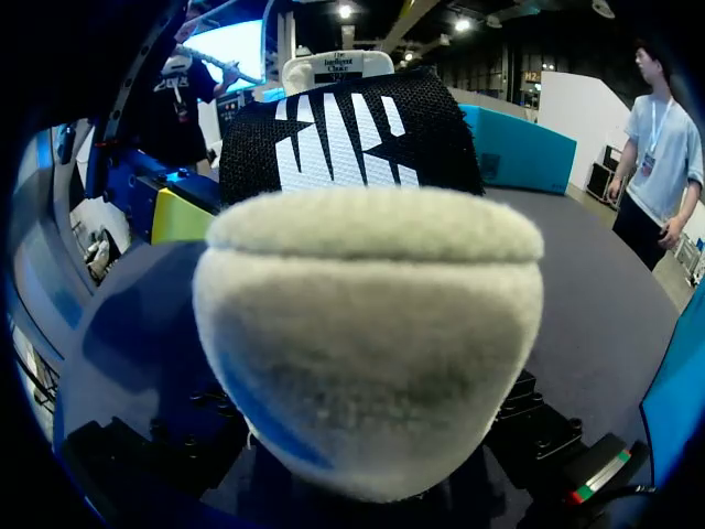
How far is the spot at (517,168) from me, looking through this camera?

13.3 inches

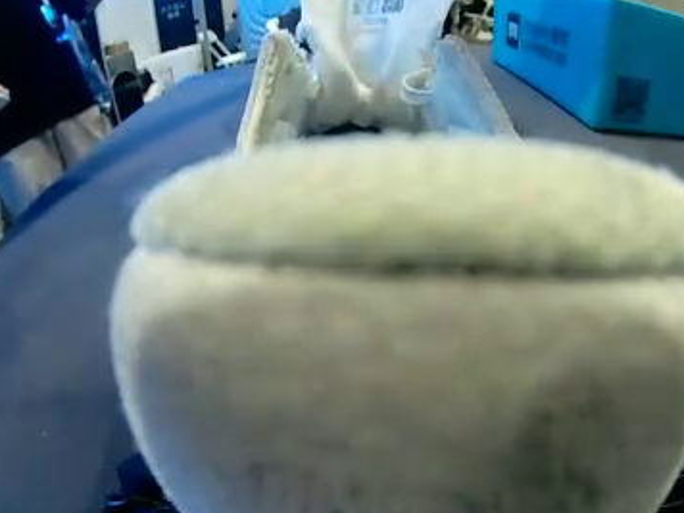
How far is the spot at (93,439) from me, looking through this camera?

5.5 inches

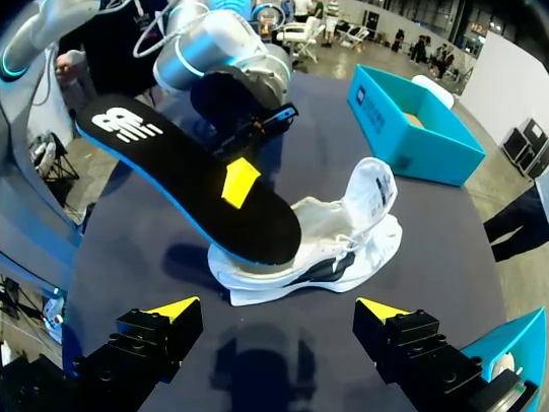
How far is the spot at (125,133) from me, looking through this camera?

4.7 inches

